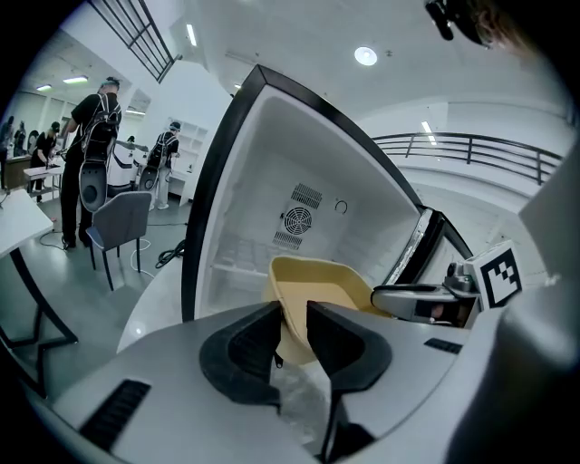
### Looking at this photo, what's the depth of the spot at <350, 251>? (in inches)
About 16.0 in

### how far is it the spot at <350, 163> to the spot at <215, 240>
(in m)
About 0.235 m

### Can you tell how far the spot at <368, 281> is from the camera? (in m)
About 0.322 m

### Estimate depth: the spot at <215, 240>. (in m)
About 0.169 m

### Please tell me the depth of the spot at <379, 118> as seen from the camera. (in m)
About 2.800 m

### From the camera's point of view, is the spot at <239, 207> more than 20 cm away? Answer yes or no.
Yes

